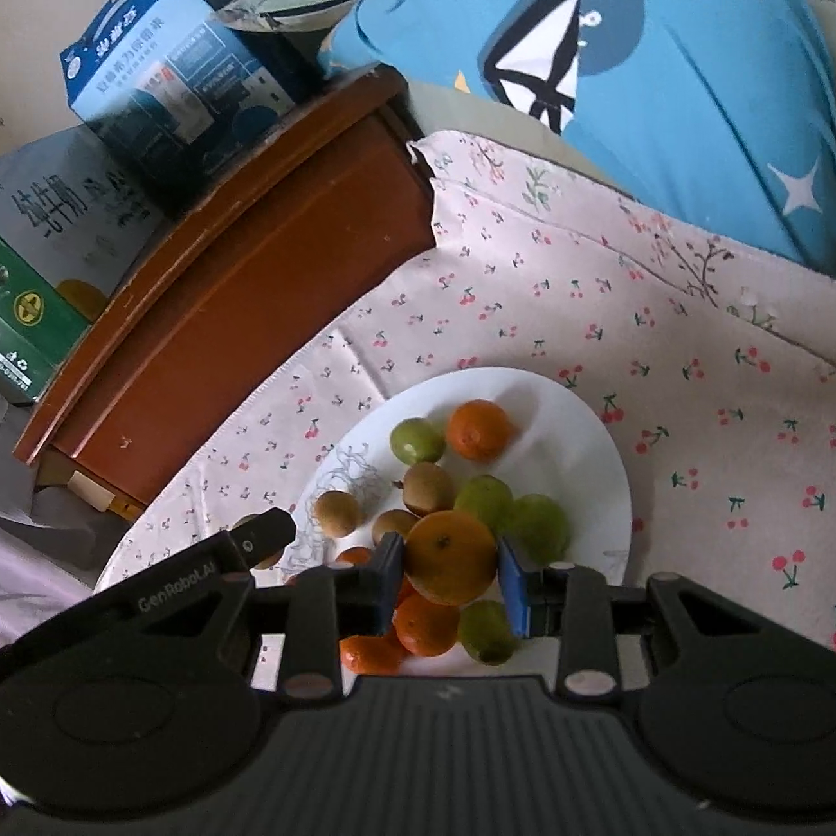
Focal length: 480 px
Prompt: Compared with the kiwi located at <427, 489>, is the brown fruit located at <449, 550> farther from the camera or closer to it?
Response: Closer.

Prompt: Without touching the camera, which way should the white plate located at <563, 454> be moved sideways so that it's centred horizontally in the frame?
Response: Left.

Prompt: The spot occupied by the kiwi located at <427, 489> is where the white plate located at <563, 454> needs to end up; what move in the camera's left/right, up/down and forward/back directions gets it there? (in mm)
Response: Left 66 millimeters / down 18 millimeters / forward 11 millimeters.

